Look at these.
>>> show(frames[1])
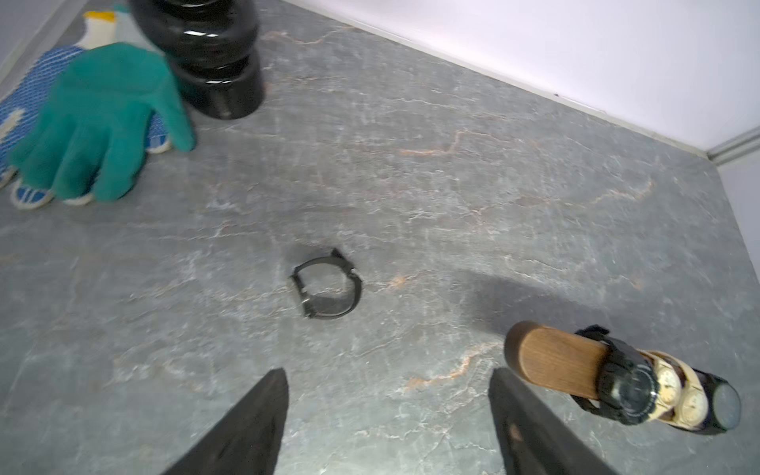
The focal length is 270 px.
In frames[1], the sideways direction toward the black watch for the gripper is right.
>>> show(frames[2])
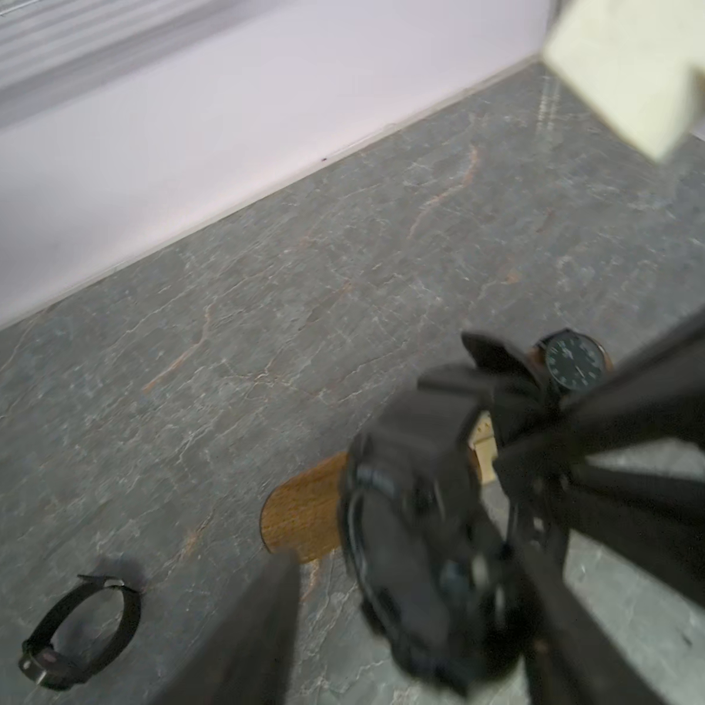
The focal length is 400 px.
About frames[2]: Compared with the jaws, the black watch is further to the left in the image.
